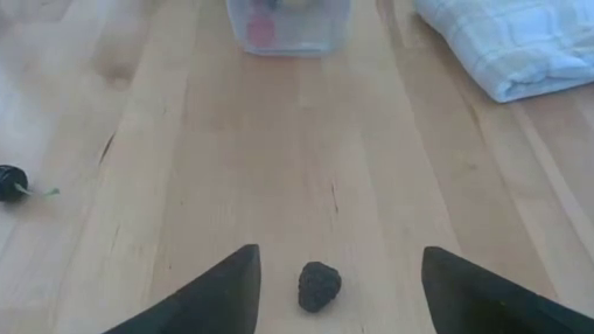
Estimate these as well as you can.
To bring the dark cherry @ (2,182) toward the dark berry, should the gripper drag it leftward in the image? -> no
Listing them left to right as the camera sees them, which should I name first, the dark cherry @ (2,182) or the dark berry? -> the dark cherry
